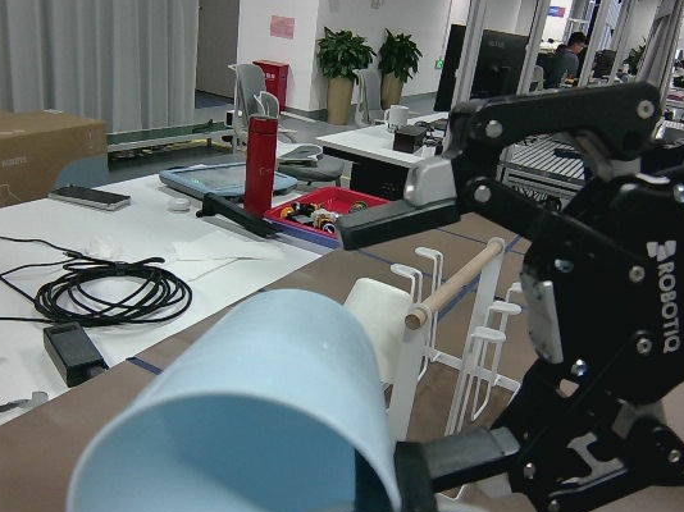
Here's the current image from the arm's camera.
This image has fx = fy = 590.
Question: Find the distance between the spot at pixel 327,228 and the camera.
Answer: about 127.1 cm

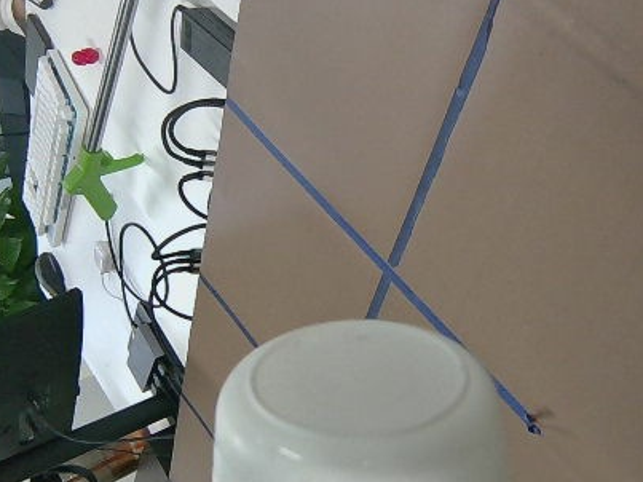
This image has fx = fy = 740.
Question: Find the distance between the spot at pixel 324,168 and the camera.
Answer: about 60.5 cm

